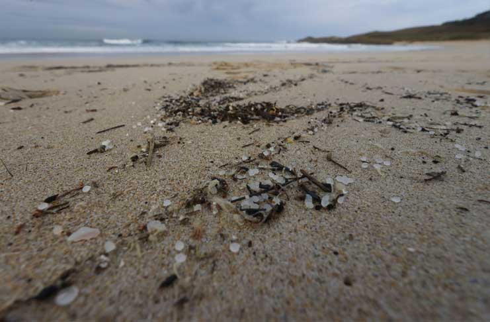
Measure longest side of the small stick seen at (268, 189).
approximately 1.6 inches
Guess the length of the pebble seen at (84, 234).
approximately 0.5 inches
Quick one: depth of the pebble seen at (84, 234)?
approximately 4.2 inches
